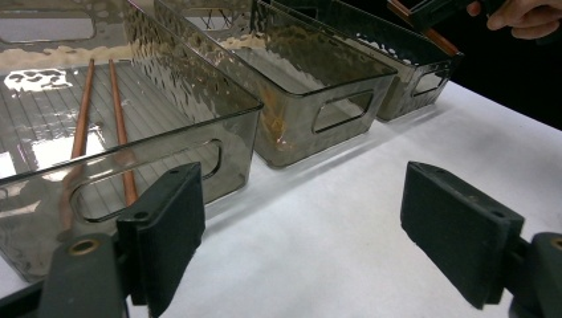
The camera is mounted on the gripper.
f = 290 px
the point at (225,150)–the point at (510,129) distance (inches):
17.6
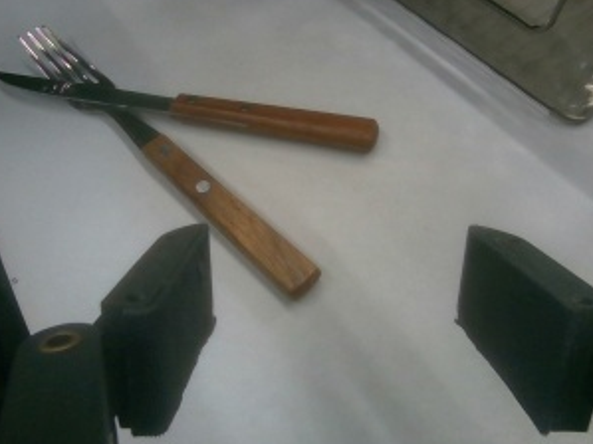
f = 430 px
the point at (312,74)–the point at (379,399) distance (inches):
6.3
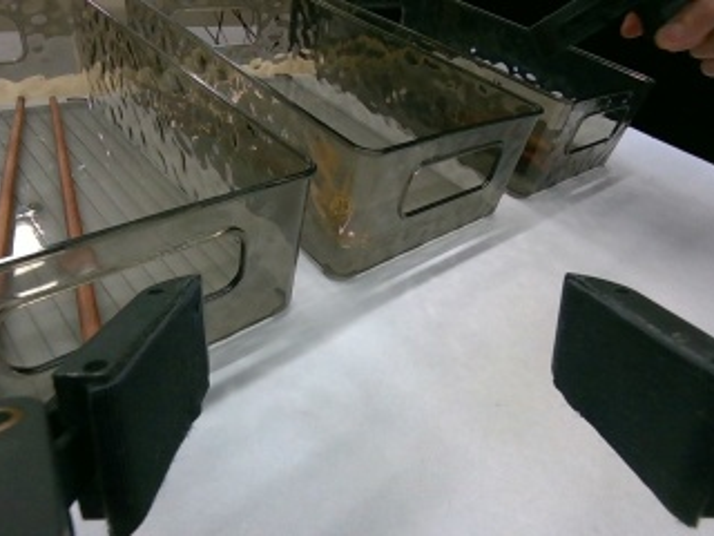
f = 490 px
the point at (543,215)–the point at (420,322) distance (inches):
6.5
